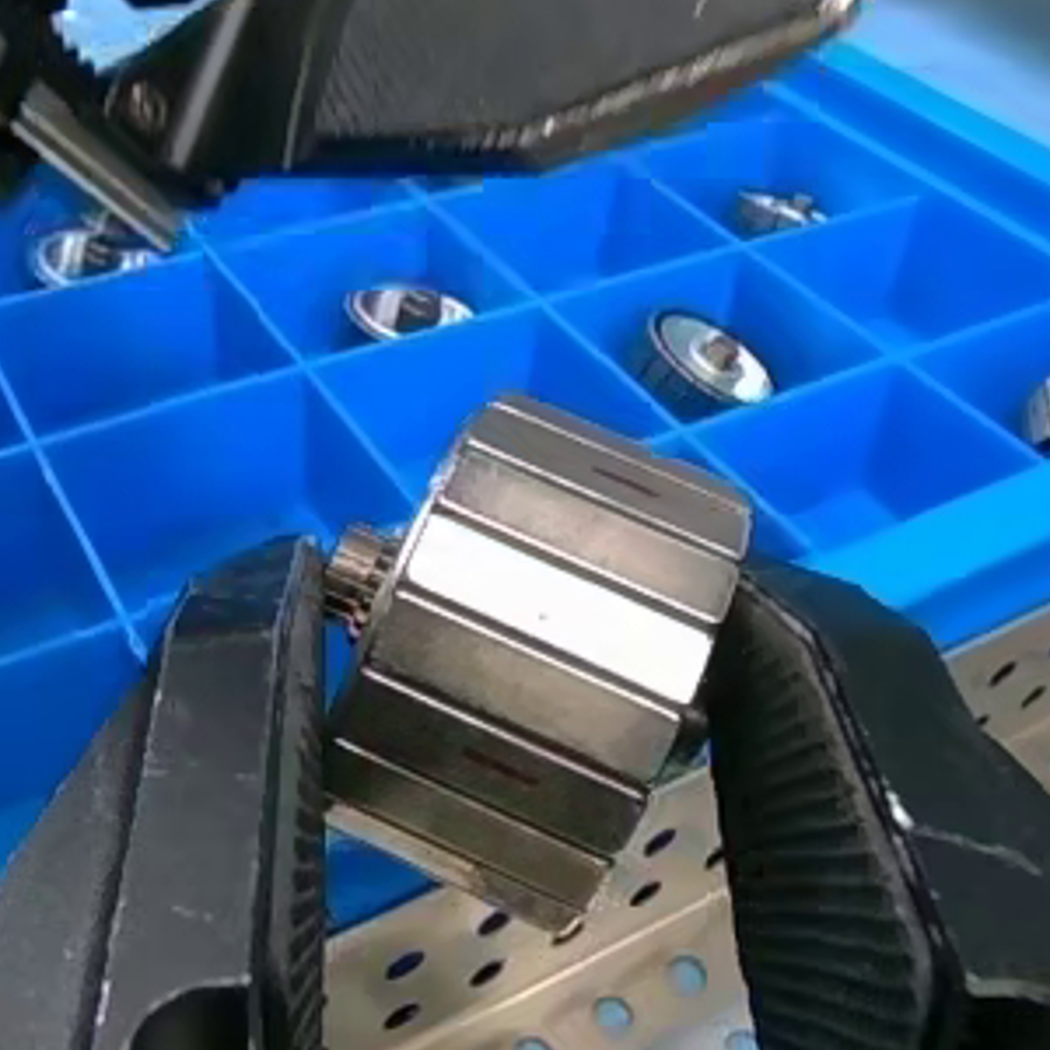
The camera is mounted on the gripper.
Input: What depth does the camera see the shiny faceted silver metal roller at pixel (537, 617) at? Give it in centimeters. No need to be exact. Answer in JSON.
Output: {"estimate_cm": 9}
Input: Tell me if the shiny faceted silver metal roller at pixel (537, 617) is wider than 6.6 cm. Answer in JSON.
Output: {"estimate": false}
